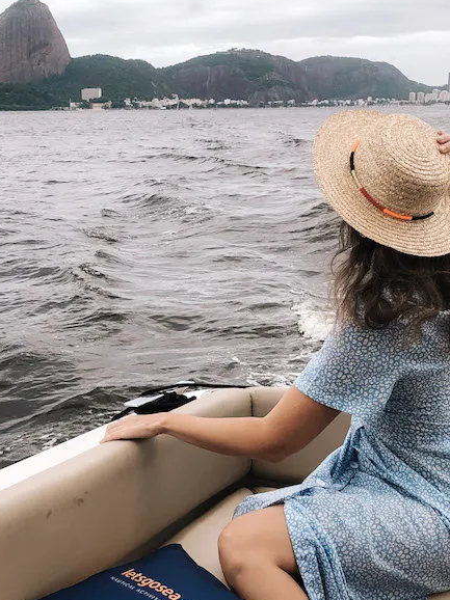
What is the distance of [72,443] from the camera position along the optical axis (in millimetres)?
1781

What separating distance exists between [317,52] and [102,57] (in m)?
20.0

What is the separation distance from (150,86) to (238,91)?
4.13 metres

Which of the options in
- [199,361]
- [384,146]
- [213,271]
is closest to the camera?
[384,146]

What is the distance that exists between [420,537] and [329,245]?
10.3 m

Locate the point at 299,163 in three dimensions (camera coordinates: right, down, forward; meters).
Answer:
(1.74, -3.17, 20.11)

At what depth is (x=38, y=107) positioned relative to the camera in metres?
46.7

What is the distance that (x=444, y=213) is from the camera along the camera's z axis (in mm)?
1369

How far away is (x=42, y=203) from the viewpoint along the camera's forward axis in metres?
17.0

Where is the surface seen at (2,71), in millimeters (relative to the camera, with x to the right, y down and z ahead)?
(-11650, -11960, 45354)

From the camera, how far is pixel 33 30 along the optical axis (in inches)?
1857

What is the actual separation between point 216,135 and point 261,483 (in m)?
27.4

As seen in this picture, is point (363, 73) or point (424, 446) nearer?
point (424, 446)

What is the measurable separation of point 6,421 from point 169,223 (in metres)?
8.07

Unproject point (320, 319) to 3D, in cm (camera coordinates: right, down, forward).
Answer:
(94, 19, 837)

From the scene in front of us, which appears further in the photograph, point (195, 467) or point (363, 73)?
point (363, 73)

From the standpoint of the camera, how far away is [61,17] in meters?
52.9

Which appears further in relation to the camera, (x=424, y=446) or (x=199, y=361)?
(x=199, y=361)

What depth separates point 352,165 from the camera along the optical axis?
1398mm

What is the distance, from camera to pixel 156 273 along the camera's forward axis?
1111 centimetres

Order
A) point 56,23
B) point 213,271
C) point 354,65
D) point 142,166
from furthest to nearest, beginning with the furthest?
1. point 56,23
2. point 354,65
3. point 142,166
4. point 213,271

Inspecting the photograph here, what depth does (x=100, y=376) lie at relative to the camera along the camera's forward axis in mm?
7341

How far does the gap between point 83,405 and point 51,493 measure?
5265 mm
